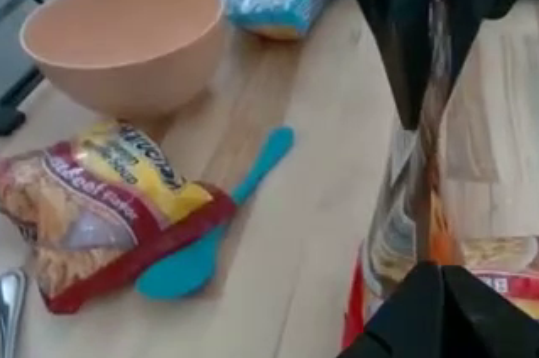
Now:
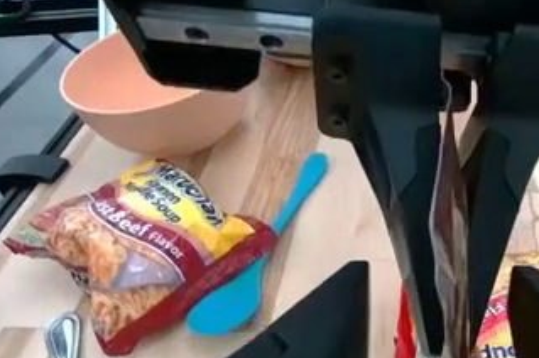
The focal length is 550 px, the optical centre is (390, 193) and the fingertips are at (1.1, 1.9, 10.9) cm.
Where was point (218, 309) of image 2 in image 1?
[170, 274]
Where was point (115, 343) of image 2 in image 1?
[60, 302]
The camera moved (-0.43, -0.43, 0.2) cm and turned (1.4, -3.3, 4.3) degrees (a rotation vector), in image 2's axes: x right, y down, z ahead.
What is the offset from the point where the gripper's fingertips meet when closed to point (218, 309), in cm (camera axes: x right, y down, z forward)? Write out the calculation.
In image 1: (170, 274)
Lens distortion: small
Without the rotation = (170, 274) rotated by (-1.4, 3.3, -4.3) degrees = (212, 301)
Parallax in y = 301 - 309 = -8 px, too small to triangulate
Estimated depth ≈ 33.0 cm
Right of the camera = (x - centre x) × depth / focal length = (218 - 390) × 33.0 / 550 = -10.3 cm
Down from the camera = (y - centre y) × depth / focal length = (309 - 193) × 33.0 / 550 = 7.0 cm
From the fingertips = (right, down, depth) - fingertips = (-10.3, 7.0, 33.0) - (1.1, 1.9, 10.9) = (-11.4, 5.1, 22.1) cm
Would closing now pinch that exact spot? no
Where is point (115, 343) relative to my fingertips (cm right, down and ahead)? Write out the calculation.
In image 1: (60, 302)
Lens distortion: small
Without the rotation = (60, 302) rotated by (-1.4, 3.3, -4.3) degrees = (109, 335)
Parallax in y = 335 - 343 = -8 px, too small to triangulate
Estimated depth ≈ 30.6 cm
Right of the camera = (x - centre x) × depth / focal length = (115 - 390) × 30.6 / 550 = -15.3 cm
Down from the camera = (y - centre y) × depth / focal length = (343 - 193) × 30.6 / 550 = 8.3 cm
From the fingertips = (right, down, depth) - fingertips = (-15.3, 8.3, 30.6) - (1.1, 1.9, 10.9) = (-16.4, 6.4, 19.7) cm
Would closing now pinch that exact spot? no
